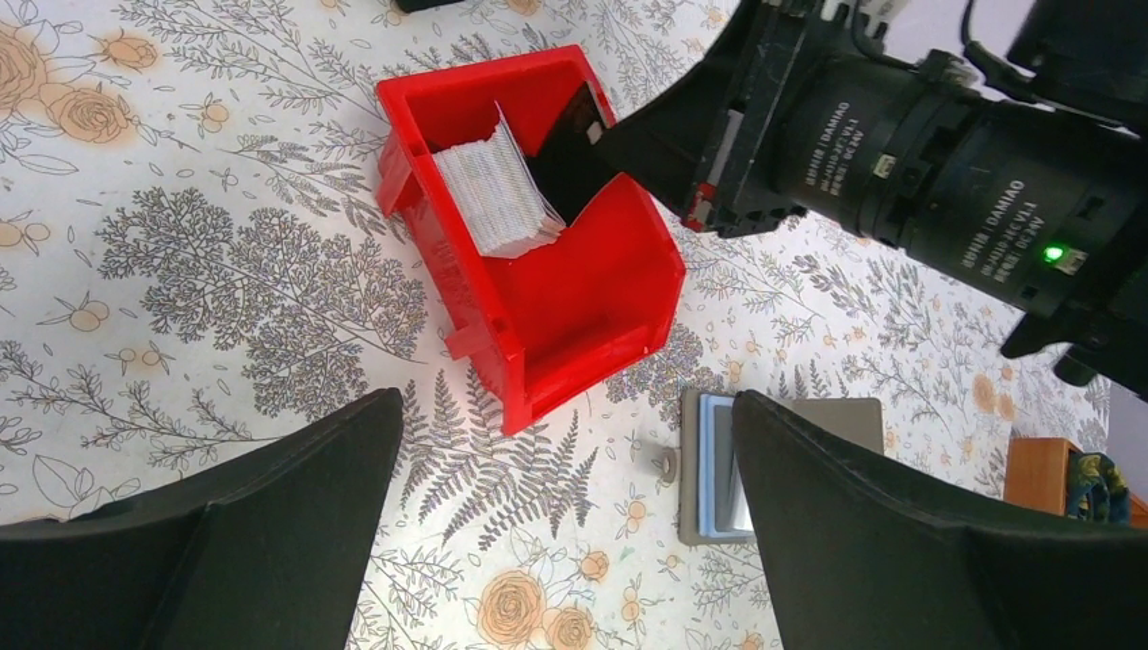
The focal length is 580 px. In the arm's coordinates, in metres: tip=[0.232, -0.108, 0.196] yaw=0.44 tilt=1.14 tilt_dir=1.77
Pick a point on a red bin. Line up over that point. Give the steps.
Red bin: at (563, 310)
Where the gripper would land: (412, 429)
Error right in the picture ~ 0.090 m
Error up in the picture ~ 0.077 m
Picture right, in the arm's axes = (cos(yaw), sin(yaw)) = (cos(0.44), sin(0.44)) = (0.905, 0.426)
Picture up, in the arm's axes = (-sin(yaw), cos(yaw)) = (-0.426, 0.905)
Move = error right * picture right + error up * picture up = 0.090 * (0.905, 0.426) + 0.077 * (-0.426, 0.905) = (0.049, 0.108) m
Target = tip + move = (0.232, -0.108) + (0.049, 0.108) = (0.281, 0.000) m
Length of the move = sqrt(0.049**2 + 0.108**2) = 0.119 m
Lined up already (within 0.02 m)? 0.119 >= 0.02, so no
